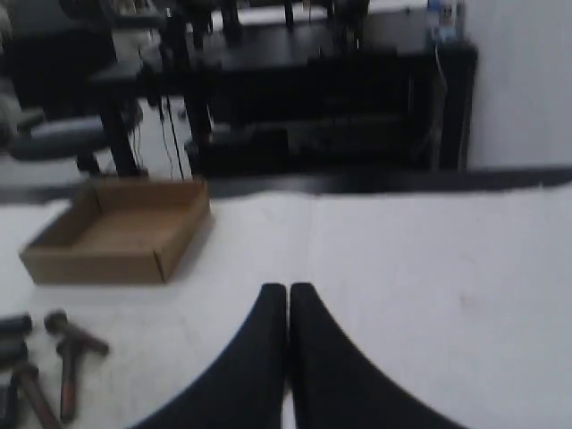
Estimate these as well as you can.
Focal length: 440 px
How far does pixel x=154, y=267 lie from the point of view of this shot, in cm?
Approximately 43.9 cm

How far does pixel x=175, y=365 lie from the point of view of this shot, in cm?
Approximately 35.6 cm

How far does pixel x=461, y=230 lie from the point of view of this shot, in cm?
Approximately 47.5 cm

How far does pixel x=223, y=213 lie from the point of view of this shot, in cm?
Approximately 56.1 cm

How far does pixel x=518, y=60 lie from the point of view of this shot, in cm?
Approximately 85.8 cm

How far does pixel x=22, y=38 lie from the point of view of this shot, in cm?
Approximately 187.1 cm

